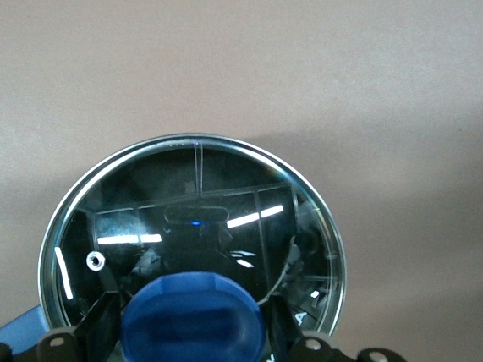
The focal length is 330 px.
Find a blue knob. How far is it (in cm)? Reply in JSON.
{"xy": [191, 326], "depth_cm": 14.1}
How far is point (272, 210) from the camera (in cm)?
18.9
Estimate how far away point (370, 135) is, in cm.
25.7
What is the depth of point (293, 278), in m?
0.190
